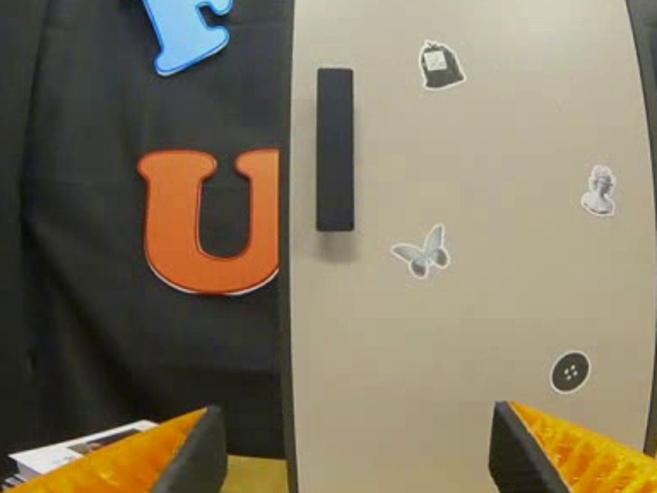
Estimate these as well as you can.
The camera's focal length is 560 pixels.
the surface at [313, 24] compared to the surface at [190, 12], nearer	surface at [313, 24]
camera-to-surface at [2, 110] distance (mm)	885
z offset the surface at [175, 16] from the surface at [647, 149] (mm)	561
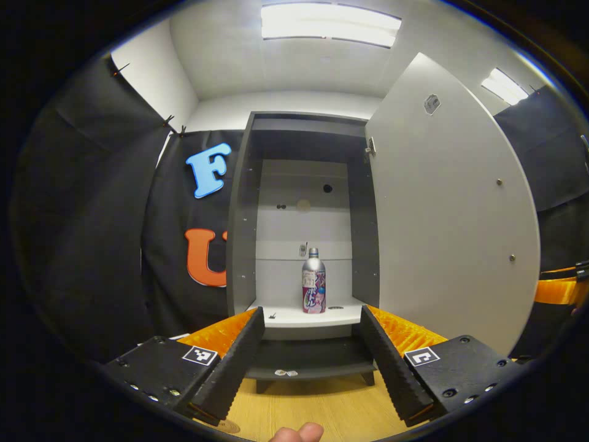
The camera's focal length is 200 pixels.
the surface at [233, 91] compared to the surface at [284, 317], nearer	surface at [284, 317]
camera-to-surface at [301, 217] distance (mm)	693
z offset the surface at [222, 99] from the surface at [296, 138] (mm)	829
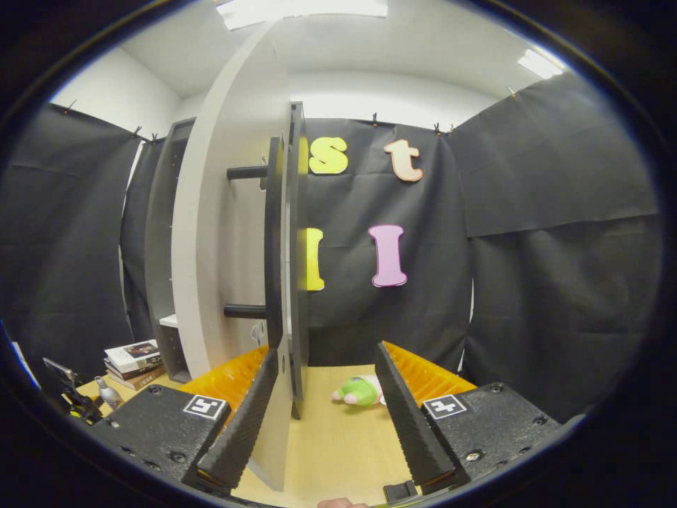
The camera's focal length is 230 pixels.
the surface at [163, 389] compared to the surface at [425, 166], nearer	surface at [163, 389]
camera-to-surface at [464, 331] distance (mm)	949
